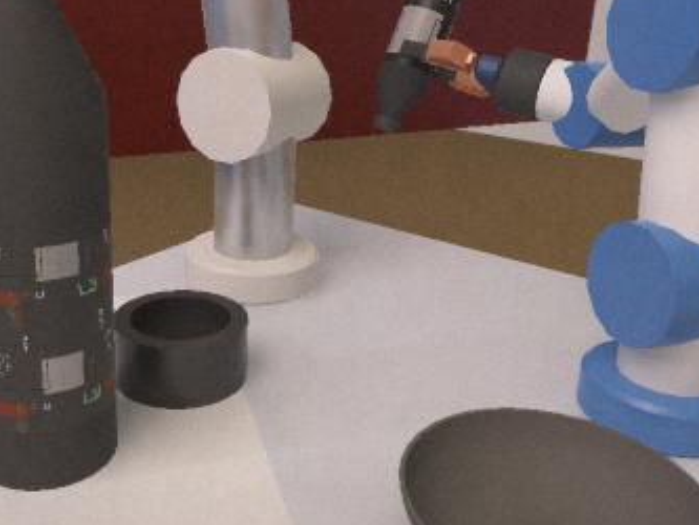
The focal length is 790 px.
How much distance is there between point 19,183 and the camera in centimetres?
40.1

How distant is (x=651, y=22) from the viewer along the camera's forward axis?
0.513 metres

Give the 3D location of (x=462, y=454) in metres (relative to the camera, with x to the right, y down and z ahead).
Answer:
(0.067, 0.116, 0.498)

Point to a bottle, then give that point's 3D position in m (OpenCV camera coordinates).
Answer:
(32, 234), at (-0.171, -0.015, 0.413)

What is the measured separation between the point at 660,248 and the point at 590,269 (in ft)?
0.235

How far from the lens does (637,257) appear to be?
54.6 cm

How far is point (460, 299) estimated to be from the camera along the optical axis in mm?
787

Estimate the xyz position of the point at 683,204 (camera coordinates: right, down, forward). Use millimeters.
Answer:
(214, -39, 532)

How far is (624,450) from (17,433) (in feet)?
1.172

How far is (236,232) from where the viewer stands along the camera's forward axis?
0.738 m

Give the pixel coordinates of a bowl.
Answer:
(563,521)

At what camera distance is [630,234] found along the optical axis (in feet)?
1.802

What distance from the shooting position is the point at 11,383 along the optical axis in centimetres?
44.3

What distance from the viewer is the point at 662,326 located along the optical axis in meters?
0.531
